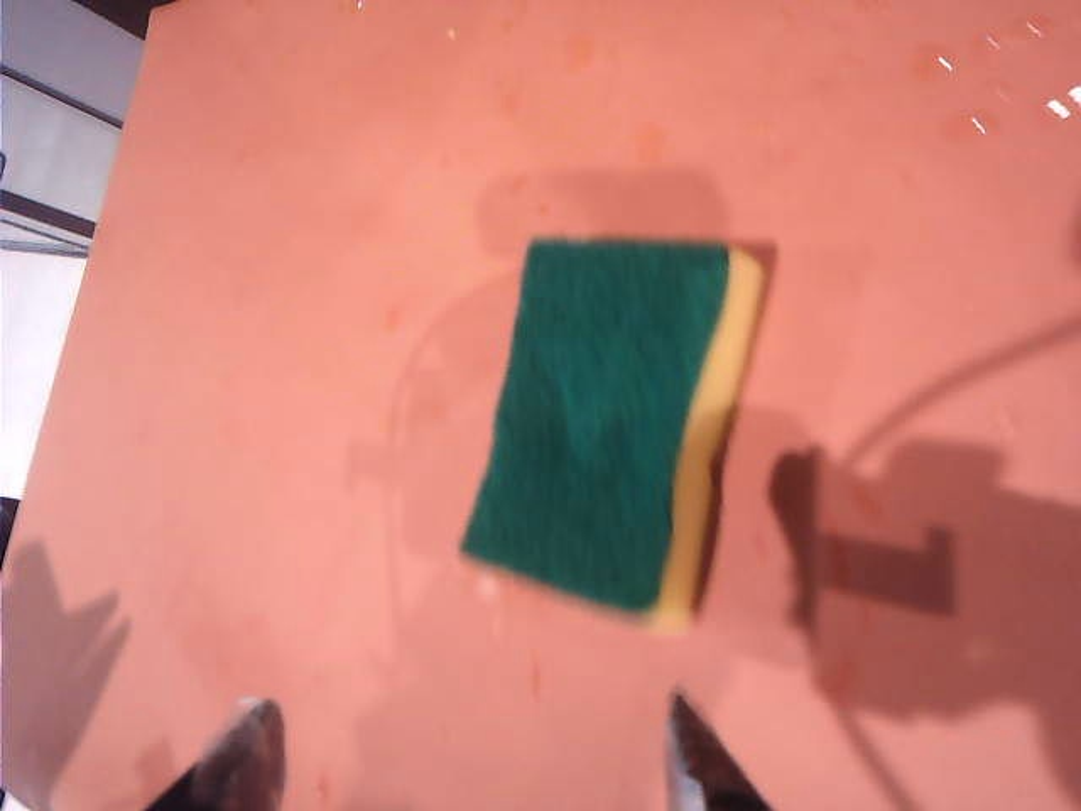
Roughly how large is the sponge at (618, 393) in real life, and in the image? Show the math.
Real span ≈ 10.2 cm
Edge pixels: (575, 593), (652, 243)
Span in pixels = √((652 - 575)² + (593 - 243)²) = 358 px
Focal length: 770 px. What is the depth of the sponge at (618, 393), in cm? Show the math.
Distance from the camera = focal length · real span / span in pixels = 770 · 10.2 / 358 = 21.9 cm
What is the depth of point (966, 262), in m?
0.20
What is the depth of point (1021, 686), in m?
0.18
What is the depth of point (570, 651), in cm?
24.3
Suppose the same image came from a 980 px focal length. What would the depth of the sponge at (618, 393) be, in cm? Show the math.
Distance from the camera = focal length · real span / span in pixels = 980 · 10.2 / 358 = 27.9 cm
